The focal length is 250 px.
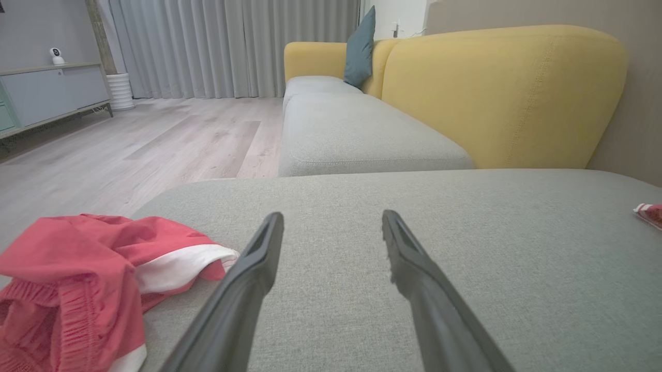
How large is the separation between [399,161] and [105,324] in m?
0.646

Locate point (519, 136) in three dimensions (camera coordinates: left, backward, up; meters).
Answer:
(-0.497, -0.650, 0.161)

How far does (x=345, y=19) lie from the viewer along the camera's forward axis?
326.0cm

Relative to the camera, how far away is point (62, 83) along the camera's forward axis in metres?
1.819

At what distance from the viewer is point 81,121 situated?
2.276 metres

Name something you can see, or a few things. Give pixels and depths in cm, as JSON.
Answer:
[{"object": "teal cushion", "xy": [362, 49], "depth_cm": 173.7}]

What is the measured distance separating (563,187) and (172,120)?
2.758 metres

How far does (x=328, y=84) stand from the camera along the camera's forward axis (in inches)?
75.67

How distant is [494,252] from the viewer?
0.294m

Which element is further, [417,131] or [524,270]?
[417,131]

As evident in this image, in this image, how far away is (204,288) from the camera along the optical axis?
0.251 metres

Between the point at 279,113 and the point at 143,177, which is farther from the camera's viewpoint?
the point at 279,113

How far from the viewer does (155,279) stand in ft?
0.758

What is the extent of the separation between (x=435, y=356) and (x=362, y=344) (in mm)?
173

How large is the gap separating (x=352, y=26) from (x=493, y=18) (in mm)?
2718

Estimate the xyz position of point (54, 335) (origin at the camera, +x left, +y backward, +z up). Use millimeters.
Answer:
(198, -167, -99)

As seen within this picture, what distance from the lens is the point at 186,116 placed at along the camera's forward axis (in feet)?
8.124

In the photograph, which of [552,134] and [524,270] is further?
[552,134]
